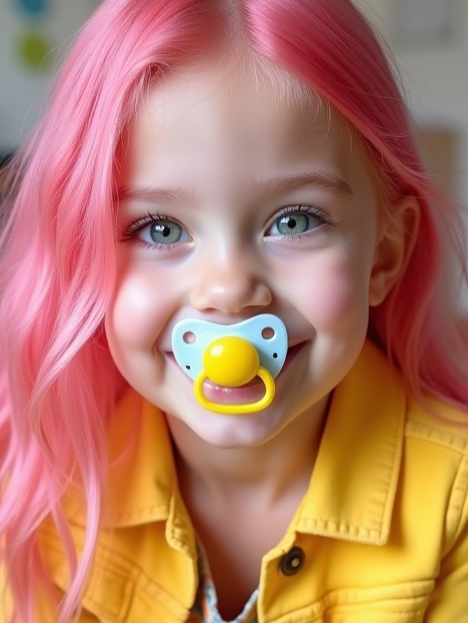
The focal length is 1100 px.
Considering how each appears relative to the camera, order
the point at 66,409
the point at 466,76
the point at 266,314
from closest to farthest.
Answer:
the point at 266,314
the point at 66,409
the point at 466,76

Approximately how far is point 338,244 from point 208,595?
23 centimetres

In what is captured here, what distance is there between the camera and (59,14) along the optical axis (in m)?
3.16

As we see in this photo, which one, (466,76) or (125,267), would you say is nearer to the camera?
(125,267)

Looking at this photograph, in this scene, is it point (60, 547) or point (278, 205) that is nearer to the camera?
point (278, 205)

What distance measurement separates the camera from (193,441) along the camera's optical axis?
0.67 meters

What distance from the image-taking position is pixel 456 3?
357 cm

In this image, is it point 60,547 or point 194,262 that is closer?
point 194,262

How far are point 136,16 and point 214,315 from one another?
0.55ft

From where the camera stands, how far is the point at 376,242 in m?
0.64

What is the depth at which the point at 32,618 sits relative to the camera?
2.17 feet

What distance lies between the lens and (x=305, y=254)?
57 cm

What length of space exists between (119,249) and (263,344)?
10 centimetres

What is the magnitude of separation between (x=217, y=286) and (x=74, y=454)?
0.18 meters

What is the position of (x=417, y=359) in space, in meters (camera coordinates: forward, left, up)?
(0.70, -0.12, -0.03)

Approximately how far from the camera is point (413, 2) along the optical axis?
3.68m

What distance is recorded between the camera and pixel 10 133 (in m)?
3.10

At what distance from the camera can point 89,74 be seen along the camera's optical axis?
2.00 ft

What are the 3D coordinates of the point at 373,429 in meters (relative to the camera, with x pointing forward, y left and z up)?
(0.67, -0.08, -0.07)

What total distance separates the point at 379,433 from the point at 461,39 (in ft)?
10.2

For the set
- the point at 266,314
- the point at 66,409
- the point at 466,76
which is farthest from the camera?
the point at 466,76

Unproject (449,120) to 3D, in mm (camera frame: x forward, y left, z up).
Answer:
(3589, -692, 614)

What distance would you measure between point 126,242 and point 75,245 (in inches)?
1.4
